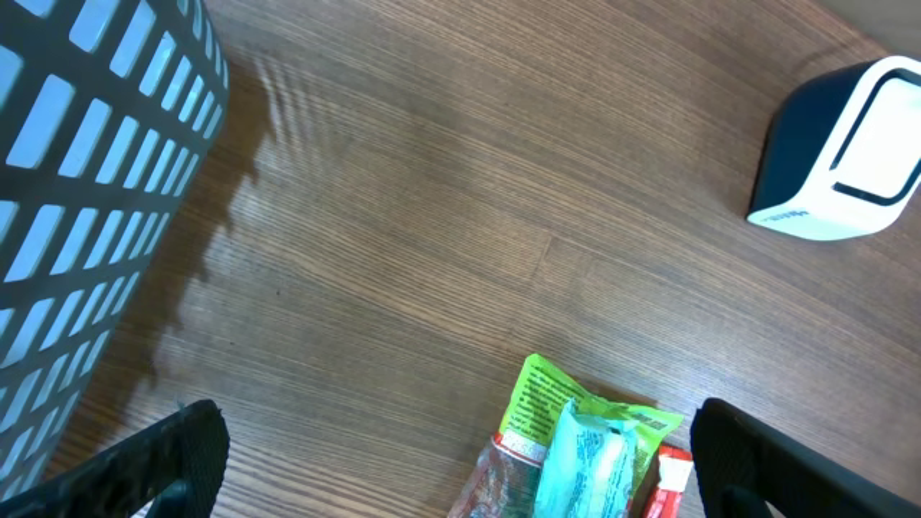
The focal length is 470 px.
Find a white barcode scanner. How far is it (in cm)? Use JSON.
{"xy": [839, 173], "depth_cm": 32.3}
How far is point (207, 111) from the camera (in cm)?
26.3
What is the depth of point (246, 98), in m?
0.31
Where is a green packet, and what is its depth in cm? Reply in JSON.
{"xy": [544, 387], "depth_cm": 33.6}
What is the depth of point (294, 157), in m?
0.32
